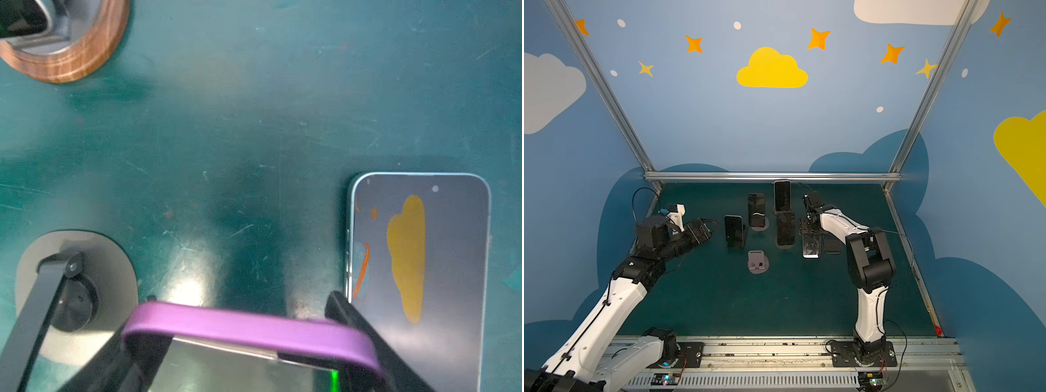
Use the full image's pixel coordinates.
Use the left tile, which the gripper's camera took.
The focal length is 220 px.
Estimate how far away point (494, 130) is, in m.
0.123
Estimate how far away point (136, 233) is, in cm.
13.8
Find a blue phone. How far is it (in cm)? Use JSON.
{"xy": [417, 272], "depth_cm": 12.3}
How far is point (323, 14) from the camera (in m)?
0.127
